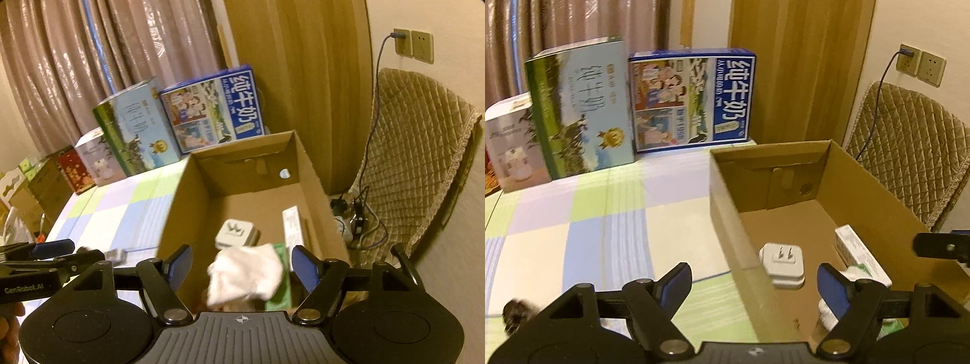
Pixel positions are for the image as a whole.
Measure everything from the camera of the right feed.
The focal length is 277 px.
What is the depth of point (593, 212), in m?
0.43
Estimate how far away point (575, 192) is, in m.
0.47
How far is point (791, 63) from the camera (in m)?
0.72
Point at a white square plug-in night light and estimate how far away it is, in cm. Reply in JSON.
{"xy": [782, 264], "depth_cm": 36.2}
